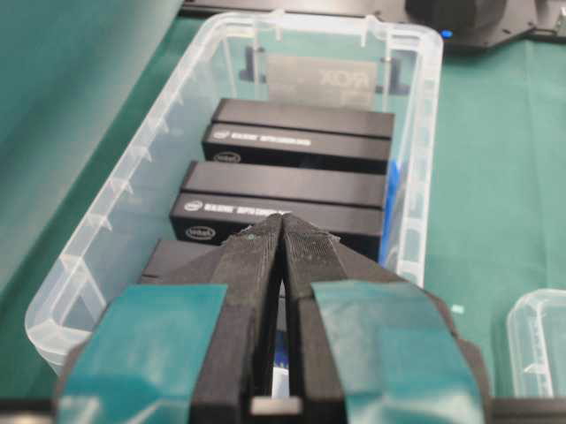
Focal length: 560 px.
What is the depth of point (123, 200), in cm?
33.4
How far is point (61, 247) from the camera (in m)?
0.496
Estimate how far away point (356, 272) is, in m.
0.101
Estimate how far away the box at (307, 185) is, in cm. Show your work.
Actual span ≈ 13.5 cm
Opposite edges: (187, 175), (384, 192)
Span in pixels = √((384 − 187)² + (192 − 175)²) = 198 px
Depth = focal length × actual span ÷ span in pixels = 560 × 13.5 ÷ 198 = 38.2 cm
